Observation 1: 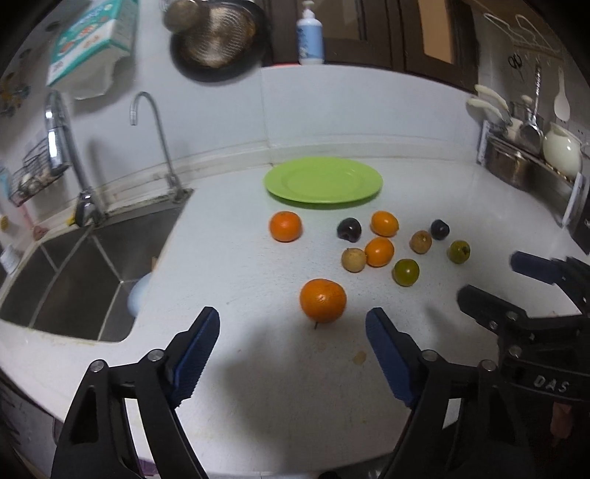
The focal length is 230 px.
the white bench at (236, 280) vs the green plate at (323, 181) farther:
green plate
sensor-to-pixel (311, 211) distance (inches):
13.4
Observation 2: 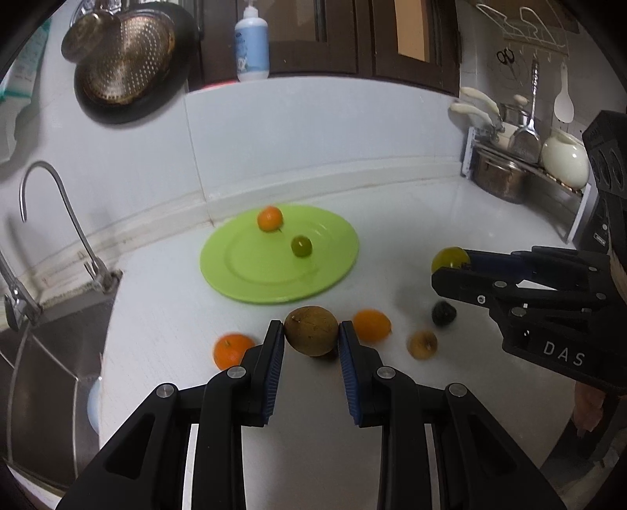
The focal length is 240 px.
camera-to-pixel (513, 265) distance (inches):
4.5
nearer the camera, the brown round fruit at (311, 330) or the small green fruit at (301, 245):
brown round fruit
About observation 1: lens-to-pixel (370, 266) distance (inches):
9.5
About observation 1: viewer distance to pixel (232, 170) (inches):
20.5
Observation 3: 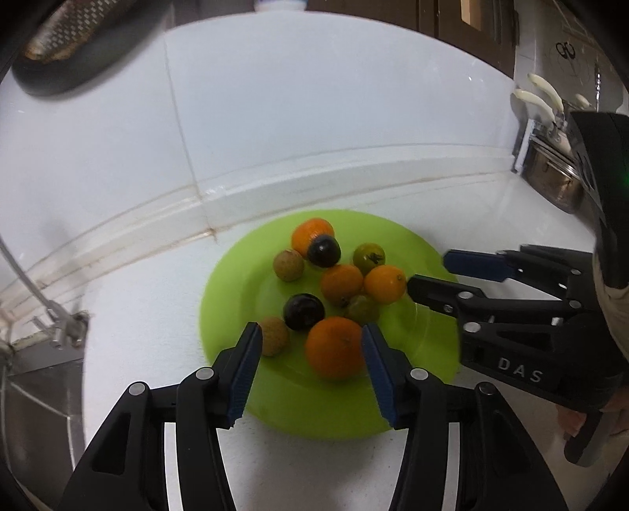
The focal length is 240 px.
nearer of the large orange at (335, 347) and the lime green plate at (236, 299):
large orange
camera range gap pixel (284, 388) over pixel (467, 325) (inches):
2.4
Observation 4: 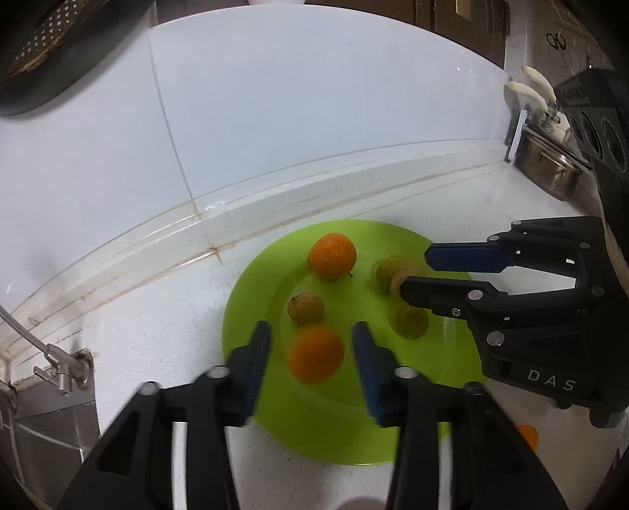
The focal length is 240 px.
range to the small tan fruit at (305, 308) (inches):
6.9
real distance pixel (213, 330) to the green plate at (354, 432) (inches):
5.5
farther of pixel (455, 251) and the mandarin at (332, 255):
mandarin at (332, 255)
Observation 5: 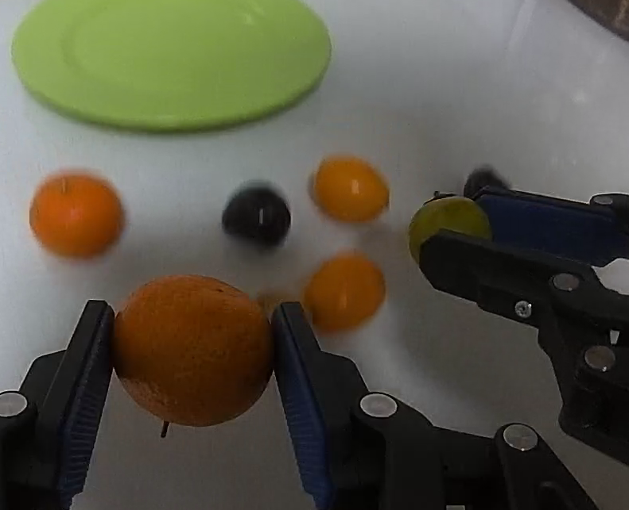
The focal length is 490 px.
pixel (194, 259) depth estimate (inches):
8.4
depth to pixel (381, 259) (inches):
9.3
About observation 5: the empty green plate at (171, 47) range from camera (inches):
11.8
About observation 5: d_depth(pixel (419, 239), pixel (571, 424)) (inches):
2.6
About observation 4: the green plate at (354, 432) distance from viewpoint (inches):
4.9
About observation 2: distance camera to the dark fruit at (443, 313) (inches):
8.5
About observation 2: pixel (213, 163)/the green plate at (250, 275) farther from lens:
pixel (213, 163)
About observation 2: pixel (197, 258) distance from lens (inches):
13.4
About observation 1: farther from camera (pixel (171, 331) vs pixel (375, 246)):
pixel (375, 246)
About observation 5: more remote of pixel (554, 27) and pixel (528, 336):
pixel (554, 27)
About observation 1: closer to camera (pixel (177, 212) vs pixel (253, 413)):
pixel (253, 413)
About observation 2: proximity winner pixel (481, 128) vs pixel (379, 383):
pixel (379, 383)
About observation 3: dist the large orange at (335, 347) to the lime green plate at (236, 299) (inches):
3.7
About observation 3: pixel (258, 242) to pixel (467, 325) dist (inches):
7.6
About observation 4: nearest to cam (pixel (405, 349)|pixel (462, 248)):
pixel (462, 248)
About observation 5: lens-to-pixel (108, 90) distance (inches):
10.0
